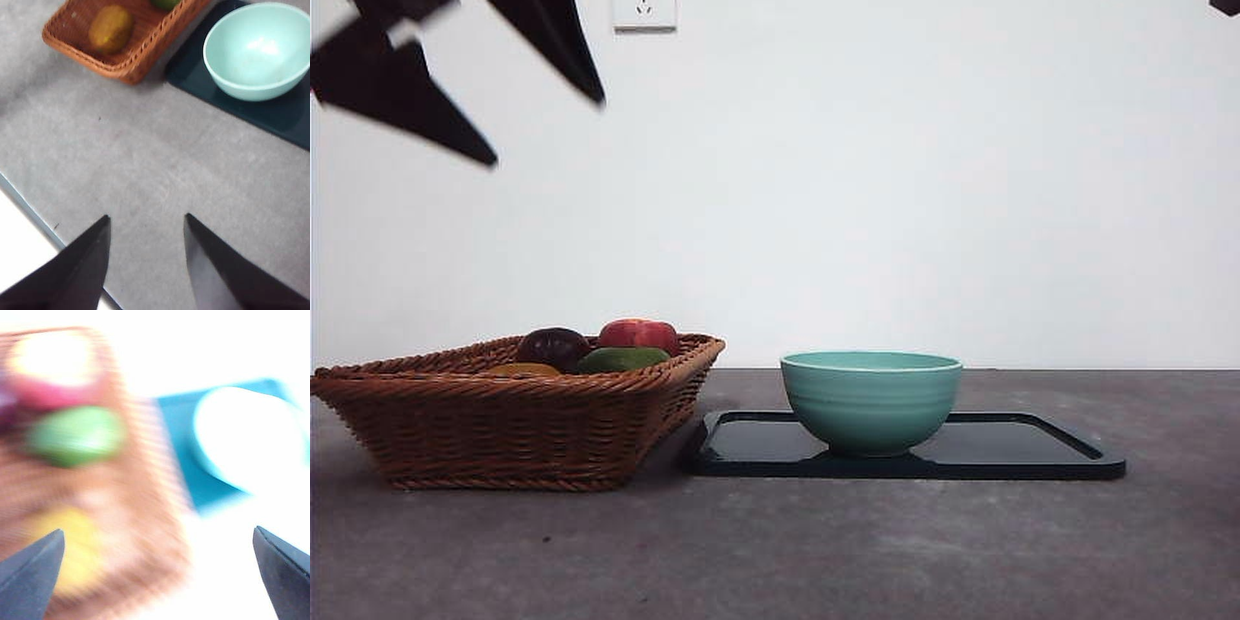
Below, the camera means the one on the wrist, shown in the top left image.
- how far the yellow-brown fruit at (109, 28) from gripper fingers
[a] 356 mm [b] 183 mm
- [a] 356 mm
